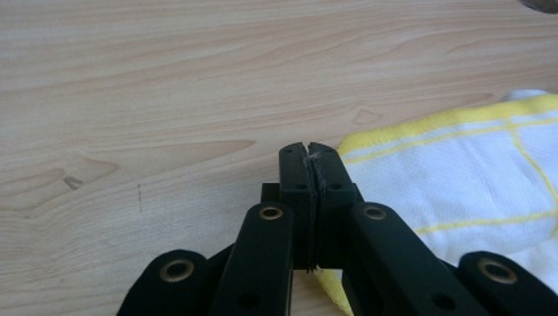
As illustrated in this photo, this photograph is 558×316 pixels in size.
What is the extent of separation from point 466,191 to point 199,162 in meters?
0.144

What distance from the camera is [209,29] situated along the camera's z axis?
0.210 m

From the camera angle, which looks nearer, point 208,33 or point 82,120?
point 82,120

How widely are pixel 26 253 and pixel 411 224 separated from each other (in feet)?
0.581

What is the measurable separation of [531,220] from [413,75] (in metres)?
0.114

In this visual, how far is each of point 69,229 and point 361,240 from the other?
0.436ft

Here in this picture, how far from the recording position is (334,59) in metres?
0.206

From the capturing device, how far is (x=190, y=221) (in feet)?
0.448

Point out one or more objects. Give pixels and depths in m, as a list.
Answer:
- cloth (462,178): 0.155 m

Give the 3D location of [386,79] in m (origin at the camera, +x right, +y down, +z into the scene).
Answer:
(0.076, -0.056, 0.201)

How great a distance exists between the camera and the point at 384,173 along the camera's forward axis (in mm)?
158

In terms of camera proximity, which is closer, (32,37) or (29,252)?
(29,252)

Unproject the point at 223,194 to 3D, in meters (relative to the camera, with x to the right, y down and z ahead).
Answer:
(-0.029, 0.018, 0.145)

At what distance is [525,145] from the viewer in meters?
0.169

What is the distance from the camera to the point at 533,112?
18.2 centimetres

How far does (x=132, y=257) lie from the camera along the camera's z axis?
0.126 m

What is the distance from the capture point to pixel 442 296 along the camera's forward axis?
0.045 meters

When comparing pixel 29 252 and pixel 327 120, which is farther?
pixel 327 120
